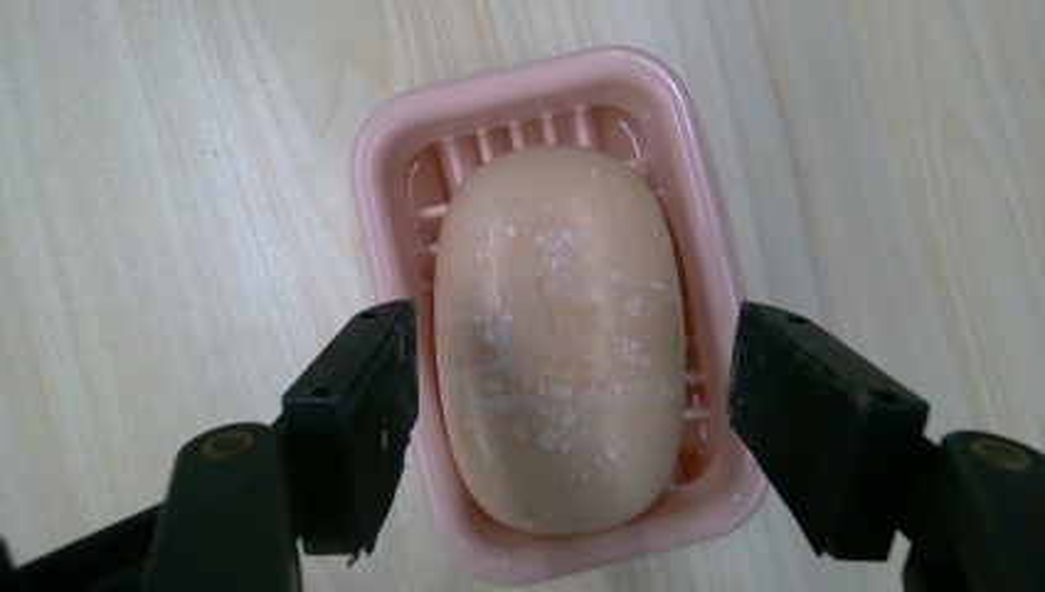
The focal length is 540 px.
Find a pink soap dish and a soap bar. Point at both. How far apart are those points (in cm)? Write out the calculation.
Pink soap dish: at (600, 99), depth: about 13.2 cm
Soap bar: at (560, 331), depth: about 11.8 cm
Gap in the image plane: about 5.7 cm
Depth gap = 13.2 - 11.8 = 1.4 cm
Straight-line distance = sqrt(gap in the image plane^2 + depth gap^2) = sqrt(5.7^2 + 1.4^2) = 5.9 cm
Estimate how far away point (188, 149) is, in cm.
16.1
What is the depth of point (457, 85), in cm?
12.9
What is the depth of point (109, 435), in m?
0.160
